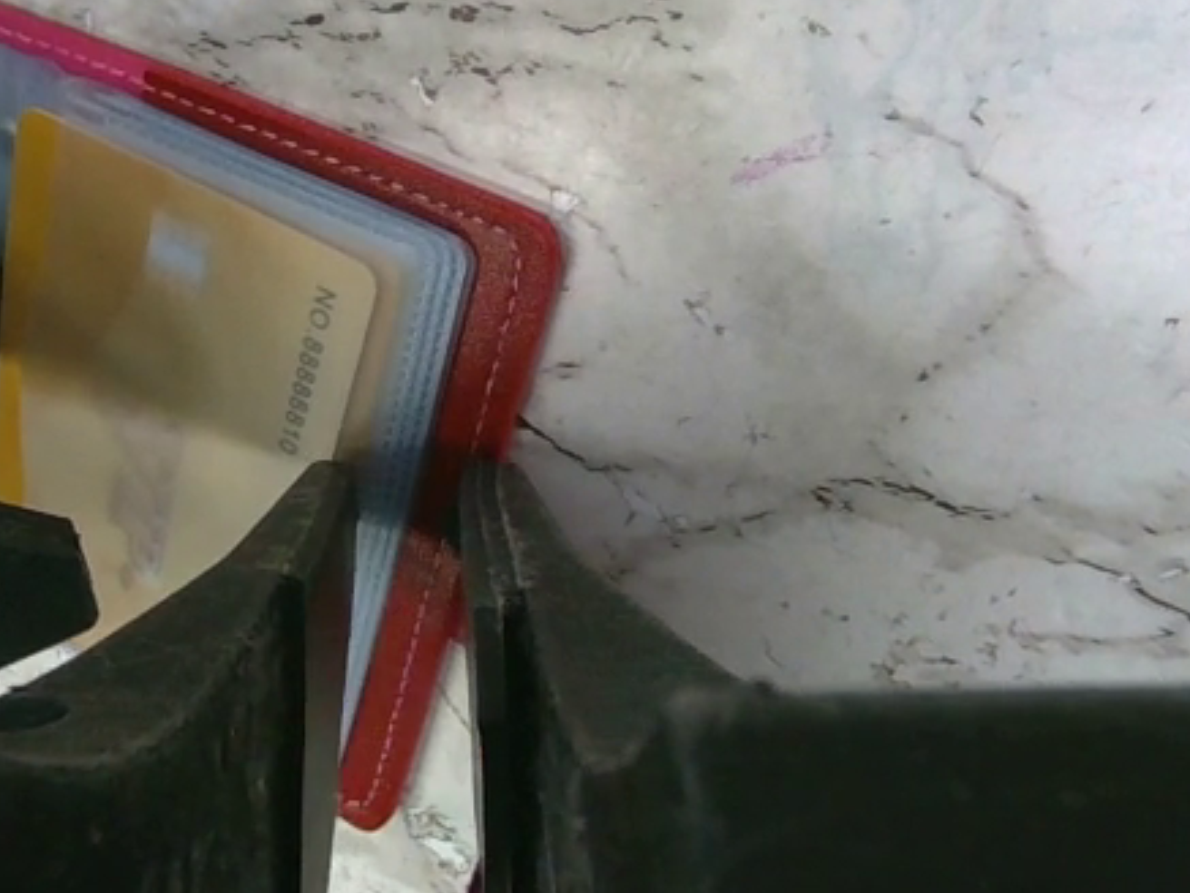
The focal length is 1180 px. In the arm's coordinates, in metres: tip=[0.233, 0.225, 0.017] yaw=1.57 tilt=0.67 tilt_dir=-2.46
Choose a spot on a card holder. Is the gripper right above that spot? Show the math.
Card holder: at (251, 148)
Going straight down, the gripper lands at: (421, 476)
Error right in the picture ≈ -0.024 m
Error up in the picture ≈ 0.040 m
Picture right, in the arm's axes = (cos(yaw), sin(yaw)) = (cos(1.57), sin(1.57)) = (0.001, 1.000)
Picture up, in the arm's axes = (-sin(yaw), cos(yaw)) = (-1.000, 0.001)
Move = error right · picture right + error up · picture up = -0.024 · (0.001, 1.000) + 0.040 · (-1.000, 0.001) = (-0.040, -0.024) m
Goal = tip + move = (0.233, 0.225) + (-0.040, -0.024) = (0.193, 0.201) m
Length of the move = √((-0.040)² + (-0.024)²) = 0.047 m
Lined up (within 0.02 m)? 0.047 ≥ 0.02, so no
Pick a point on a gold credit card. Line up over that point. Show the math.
Gold credit card: at (181, 311)
Going straight down, the gripper lands at: (421, 476)
Error right in the picture ≈ -0.034 m
Error up in the picture ≈ 0.018 m
Picture right, in the arm's axes = (cos(yaw), sin(yaw)) = (cos(1.57), sin(1.57)) = (0.001, 1.000)
Picture up, in the arm's axes = (-sin(yaw), cos(yaw)) = (-1.000, 0.001)
Move = error right · picture right + error up · picture up = -0.034 · (0.001, 1.000) + 0.018 · (-1.000, 0.001) = (-0.018, -0.034) m
Goal = tip + move = (0.233, 0.225) + (-0.018, -0.034) = (0.215, 0.191) m
Length of the move = √((-0.018)² + (-0.034)²) = 0.038 m
Lined up already (within 0.02 m)? 0.038 ≥ 0.02, so no
